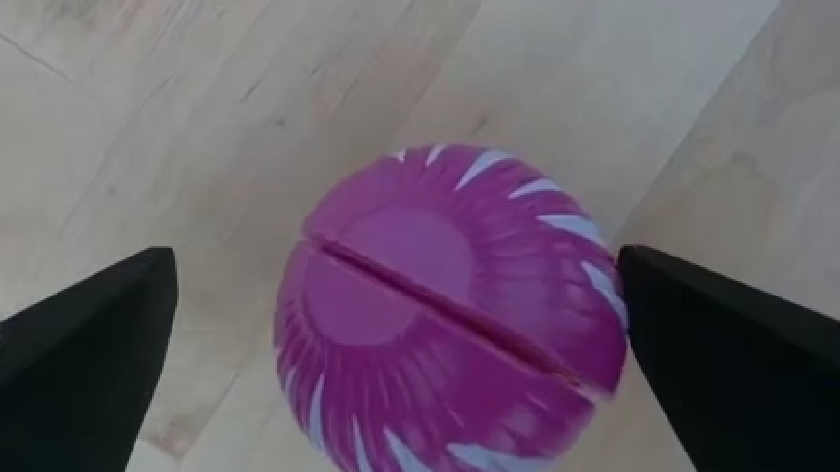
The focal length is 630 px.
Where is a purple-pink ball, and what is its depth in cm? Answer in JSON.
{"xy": [449, 318], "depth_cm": 8.9}
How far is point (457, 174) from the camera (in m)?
0.10
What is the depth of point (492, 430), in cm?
8.3
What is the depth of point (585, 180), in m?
0.12
